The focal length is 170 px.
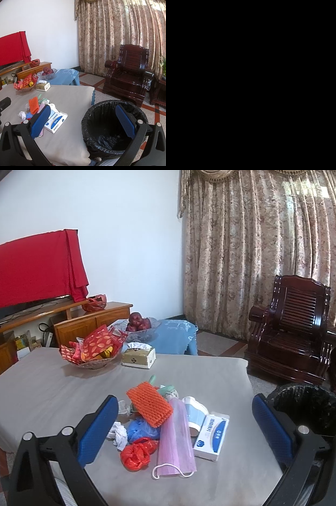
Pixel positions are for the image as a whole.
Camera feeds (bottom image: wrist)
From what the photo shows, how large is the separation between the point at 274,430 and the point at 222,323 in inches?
94.13

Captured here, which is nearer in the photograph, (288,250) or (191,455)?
(191,455)

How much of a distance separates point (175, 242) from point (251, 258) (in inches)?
48.95

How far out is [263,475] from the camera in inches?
7.82

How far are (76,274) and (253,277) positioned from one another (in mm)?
1958

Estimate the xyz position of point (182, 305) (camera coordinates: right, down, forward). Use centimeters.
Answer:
(25.4, -57.1, 288.9)

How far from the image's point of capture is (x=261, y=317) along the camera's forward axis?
1.18 meters

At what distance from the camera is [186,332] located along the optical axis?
1.16 meters

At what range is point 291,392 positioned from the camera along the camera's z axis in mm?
405

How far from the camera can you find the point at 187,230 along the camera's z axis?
230.2cm

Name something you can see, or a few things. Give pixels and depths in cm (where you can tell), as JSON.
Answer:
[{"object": "orange foam net", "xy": [148, 404]}, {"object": "grey table", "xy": [37, 393]}, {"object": "white-and-blue box", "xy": [212, 435], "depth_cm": 29.8}, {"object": "red plastic bag", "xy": [138, 454], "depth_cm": 25.3}, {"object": "tissue box", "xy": [139, 356], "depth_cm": 62.1}, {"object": "pink face mask", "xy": [175, 442], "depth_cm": 27.8}]

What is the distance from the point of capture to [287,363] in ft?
3.47

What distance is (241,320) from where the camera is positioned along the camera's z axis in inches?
81.87

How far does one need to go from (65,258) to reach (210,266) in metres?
1.90

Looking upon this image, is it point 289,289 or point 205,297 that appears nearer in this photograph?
point 289,289

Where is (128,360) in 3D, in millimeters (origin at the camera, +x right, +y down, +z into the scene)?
(-159, 88, 640)

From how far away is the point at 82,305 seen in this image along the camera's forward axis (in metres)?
1.44

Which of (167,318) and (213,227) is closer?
(213,227)
